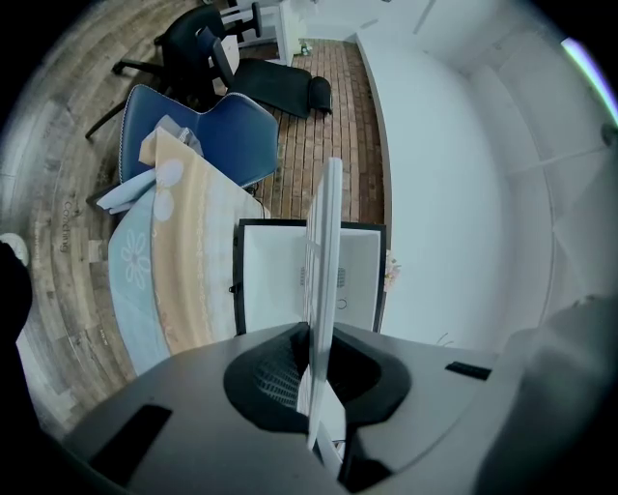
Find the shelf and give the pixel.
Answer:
(323, 262)

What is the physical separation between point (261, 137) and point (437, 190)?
3.476ft

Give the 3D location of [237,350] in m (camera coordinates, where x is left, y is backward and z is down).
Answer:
(0.039, -0.064, 0.055)

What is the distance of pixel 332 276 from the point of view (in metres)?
0.07

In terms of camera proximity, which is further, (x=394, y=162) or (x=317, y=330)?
(x=394, y=162)

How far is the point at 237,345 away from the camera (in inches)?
2.68

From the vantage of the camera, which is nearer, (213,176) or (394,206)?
(213,176)

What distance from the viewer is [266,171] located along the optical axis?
63.5cm

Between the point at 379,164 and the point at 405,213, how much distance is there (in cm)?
40.2

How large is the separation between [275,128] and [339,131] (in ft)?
1.73

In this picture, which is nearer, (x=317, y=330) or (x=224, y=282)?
(x=317, y=330)

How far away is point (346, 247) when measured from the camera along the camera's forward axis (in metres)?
0.63

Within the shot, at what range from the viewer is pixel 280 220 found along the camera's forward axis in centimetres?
43.2

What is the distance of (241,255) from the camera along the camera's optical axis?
1.408ft

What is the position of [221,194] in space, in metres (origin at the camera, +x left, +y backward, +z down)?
(0.254, -0.365, -0.152)

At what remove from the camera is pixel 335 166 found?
0.07 m

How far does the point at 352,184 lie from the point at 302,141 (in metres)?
0.44

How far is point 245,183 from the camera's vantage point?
1.976 feet
